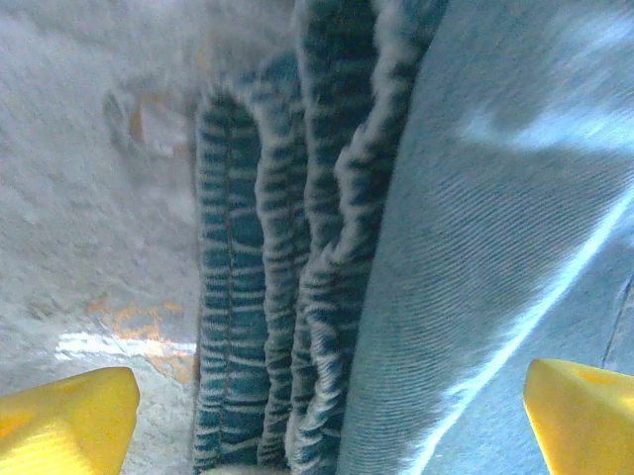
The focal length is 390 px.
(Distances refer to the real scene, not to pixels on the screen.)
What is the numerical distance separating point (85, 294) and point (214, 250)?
0.125ft

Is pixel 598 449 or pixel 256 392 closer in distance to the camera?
pixel 598 449

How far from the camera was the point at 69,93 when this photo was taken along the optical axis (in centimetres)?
9.6

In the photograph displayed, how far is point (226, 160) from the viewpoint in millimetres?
115

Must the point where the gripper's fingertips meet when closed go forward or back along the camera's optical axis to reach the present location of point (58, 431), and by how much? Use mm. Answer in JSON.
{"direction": "back", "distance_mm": 25}

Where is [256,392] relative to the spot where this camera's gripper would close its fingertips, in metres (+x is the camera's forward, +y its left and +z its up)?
(0.043, 0.024, -0.019)

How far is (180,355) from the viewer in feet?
0.426

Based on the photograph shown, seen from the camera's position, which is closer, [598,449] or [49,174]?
[598,449]

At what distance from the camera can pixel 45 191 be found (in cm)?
9.9

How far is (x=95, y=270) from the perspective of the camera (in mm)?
110

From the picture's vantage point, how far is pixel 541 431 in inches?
3.42

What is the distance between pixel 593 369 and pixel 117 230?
124 millimetres

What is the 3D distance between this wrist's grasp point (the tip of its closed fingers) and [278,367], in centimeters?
4.0

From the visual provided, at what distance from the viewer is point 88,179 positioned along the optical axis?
0.339ft

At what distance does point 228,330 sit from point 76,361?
0.147ft

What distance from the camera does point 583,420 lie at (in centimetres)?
7.3

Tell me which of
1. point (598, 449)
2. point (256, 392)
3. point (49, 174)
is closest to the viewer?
point (598, 449)

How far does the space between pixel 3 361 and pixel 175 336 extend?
0.045 metres

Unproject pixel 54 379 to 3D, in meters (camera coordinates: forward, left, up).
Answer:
(0.113, 0.079, -0.042)

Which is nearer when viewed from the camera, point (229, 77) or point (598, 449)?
point (598, 449)

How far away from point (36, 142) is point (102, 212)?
2.3cm

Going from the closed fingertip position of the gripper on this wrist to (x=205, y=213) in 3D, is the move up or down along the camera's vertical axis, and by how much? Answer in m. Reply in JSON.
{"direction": "up", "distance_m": 0.043}

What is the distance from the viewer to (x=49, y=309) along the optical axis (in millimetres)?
108

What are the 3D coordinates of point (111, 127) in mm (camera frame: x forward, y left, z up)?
(102, 56, 30)

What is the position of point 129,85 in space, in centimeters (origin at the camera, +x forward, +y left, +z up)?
(10.2, 5.1, 4.0)

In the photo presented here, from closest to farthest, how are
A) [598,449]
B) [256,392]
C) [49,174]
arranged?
[598,449]
[49,174]
[256,392]
